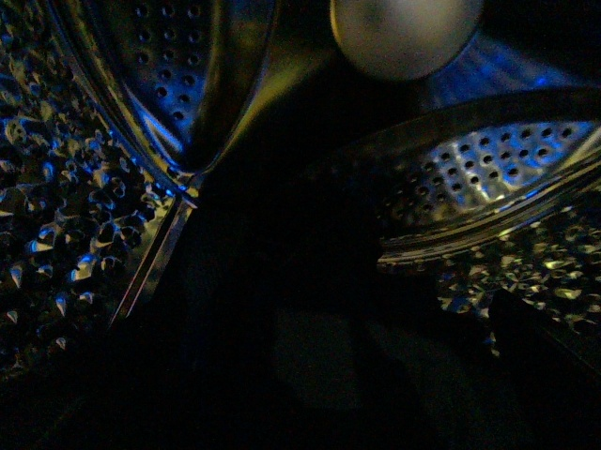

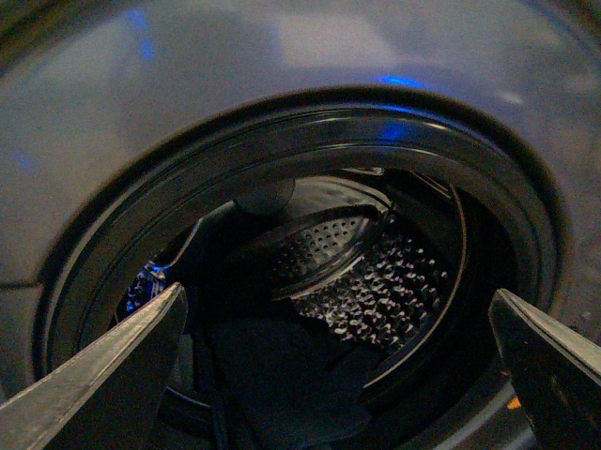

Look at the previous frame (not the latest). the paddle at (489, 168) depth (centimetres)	36.7
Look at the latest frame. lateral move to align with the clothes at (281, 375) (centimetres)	left by 3.4
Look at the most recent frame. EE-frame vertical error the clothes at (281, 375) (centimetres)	down by 32.9
